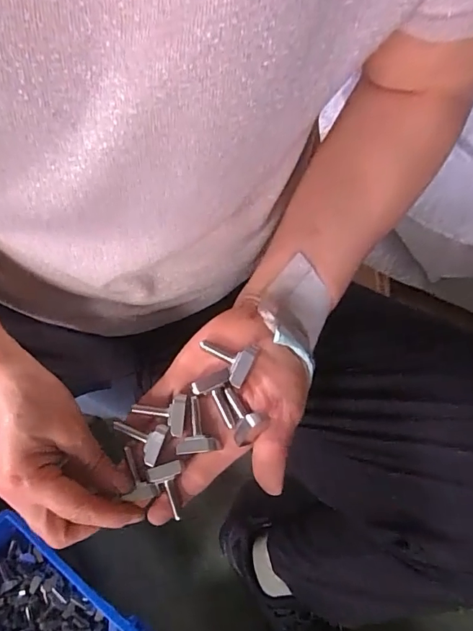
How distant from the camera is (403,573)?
31.9 centimetres

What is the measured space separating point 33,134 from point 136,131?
1.77 inches

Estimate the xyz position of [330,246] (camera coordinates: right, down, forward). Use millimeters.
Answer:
(54, -37, 317)

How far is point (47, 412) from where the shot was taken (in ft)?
0.788

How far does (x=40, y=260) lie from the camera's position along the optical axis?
0.925ft

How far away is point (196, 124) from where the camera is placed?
0.199 m

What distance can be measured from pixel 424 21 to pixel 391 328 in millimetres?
170

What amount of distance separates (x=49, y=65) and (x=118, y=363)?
24.5 centimetres

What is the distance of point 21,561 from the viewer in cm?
50.1

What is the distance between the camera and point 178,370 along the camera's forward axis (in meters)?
0.291

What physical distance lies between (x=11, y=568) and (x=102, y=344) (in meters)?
0.353

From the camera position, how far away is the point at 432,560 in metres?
0.287

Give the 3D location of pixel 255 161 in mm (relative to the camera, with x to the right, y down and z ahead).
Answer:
(5, -66, 237)

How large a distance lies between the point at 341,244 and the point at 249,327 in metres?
0.080

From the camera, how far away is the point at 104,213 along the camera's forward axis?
0.779 ft

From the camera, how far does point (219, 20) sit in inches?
6.88

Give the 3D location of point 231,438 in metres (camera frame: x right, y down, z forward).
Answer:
(-0.006, 0.078, 0.273)
